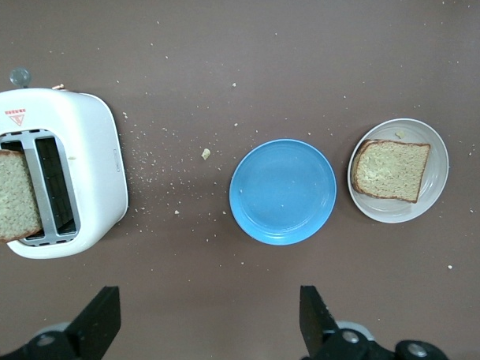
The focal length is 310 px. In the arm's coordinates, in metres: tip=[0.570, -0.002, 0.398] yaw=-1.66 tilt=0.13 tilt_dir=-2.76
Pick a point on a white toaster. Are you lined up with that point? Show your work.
White toaster: at (64, 130)
Where the gripper would land: (211, 165)
Gap right in the picture ≈ -0.181 m
Gap up in the picture ≈ 0.077 m
Picture right, in the arm's axes = (cos(yaw), sin(yaw)) = (cos(-1.66), sin(-1.66)) = (-0.089, -0.996)
Picture up, in the arm's axes = (-sin(yaw), cos(yaw)) = (0.996, -0.089)
Move = gap right × picture right + gap up × picture up = -0.181 × (-0.089, -0.996) + 0.077 × (0.996, -0.089) = (0.093, 0.173) m
Goal = tip + move = (0.570, -0.002) + (0.093, 0.173) = (0.663, 0.171) m
Length of the move = √(0.093² + 0.173²) = 0.196 m
Lined up (within 0.02 m)? 0.196 ≥ 0.02, so no
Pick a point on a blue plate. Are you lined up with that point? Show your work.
Blue plate: at (283, 189)
Where the gripper would land: (211, 165)
Gap right in the picture ≈ 0.134 m
Gap up in the picture ≈ -0.046 m
Picture right, in the arm's axes = (cos(yaw), sin(yaw)) = (cos(-1.66), sin(-1.66)) = (-0.089, -0.996)
Picture up, in the arm's axes = (-sin(yaw), cos(yaw)) = (0.996, -0.089)
Move = gap right × picture right + gap up × picture up = 0.134 × (-0.089, -0.996) + (-0.046) × (0.996, -0.089) = (-0.058, -0.129) m
Goal = tip + move = (0.570, -0.002) + (-0.058, -0.129) = (0.512, -0.131) m
Length of the move = √((-0.058)² + (-0.129)²) = 0.141 m
Lined up (within 0.02 m)? 0.141 ≥ 0.02, so no
